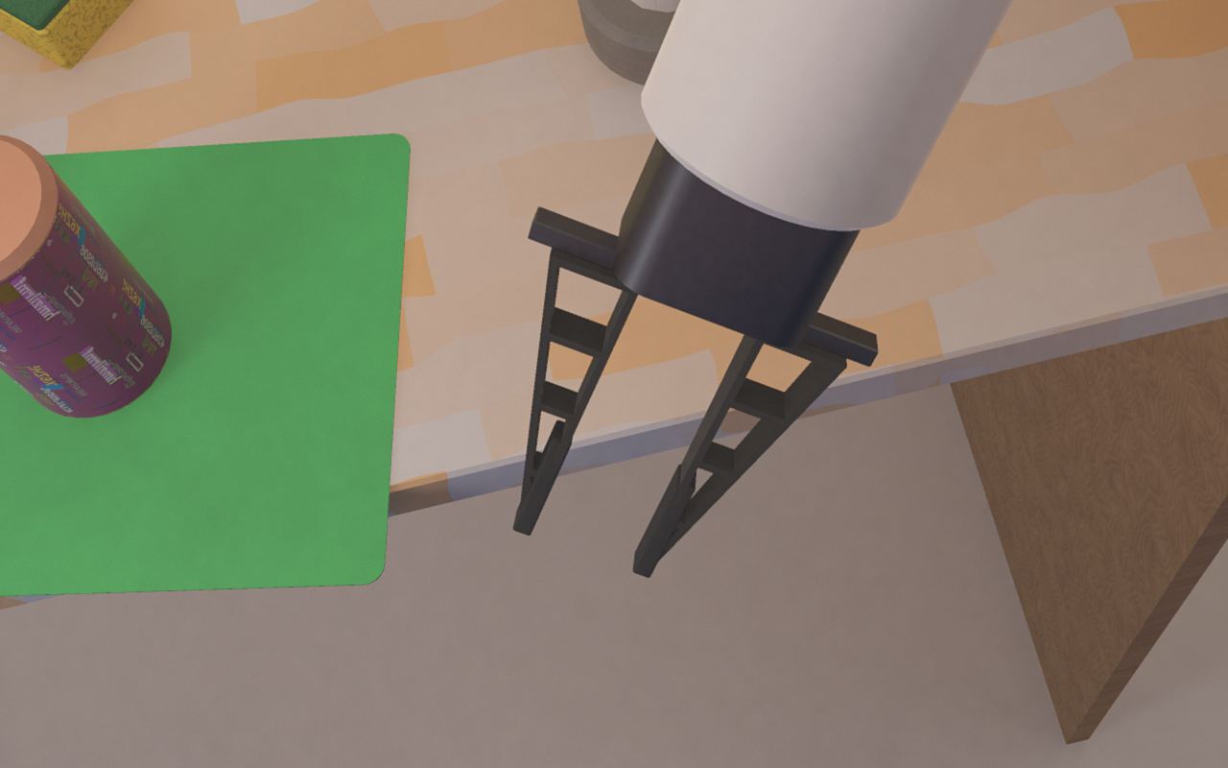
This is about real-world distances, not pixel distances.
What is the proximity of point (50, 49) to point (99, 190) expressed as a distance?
7.2 cm

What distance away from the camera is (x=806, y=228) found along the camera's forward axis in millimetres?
420

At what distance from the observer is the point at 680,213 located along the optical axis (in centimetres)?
42.1

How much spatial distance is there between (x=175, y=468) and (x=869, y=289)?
0.292 metres

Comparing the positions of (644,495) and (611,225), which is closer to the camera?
(611,225)

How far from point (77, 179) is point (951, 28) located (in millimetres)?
479

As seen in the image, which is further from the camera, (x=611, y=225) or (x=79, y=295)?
(x=611, y=225)

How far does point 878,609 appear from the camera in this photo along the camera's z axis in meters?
1.533

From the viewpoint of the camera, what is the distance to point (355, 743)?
1.541 metres

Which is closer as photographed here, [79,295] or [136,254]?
[79,295]

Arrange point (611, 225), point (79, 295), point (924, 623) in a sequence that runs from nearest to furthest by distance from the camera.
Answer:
point (79, 295) < point (611, 225) < point (924, 623)

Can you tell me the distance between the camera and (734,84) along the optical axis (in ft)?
1.289

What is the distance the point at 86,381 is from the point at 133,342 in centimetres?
2.4

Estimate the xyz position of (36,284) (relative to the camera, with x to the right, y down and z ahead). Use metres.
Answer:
(-0.207, -0.036, 0.596)

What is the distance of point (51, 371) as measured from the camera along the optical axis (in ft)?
2.112

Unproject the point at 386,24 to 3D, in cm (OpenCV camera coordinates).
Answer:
(-10.4, -16.3, 75.5)

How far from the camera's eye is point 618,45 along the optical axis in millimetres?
701

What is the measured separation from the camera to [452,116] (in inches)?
28.76

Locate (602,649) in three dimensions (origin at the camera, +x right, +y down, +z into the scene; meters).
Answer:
(-0.010, 0.248, 1.549)

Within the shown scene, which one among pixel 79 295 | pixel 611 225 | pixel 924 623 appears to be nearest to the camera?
pixel 79 295

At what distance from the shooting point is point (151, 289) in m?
0.689

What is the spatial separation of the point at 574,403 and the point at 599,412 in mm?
183

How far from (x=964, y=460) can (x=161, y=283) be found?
40.27 inches
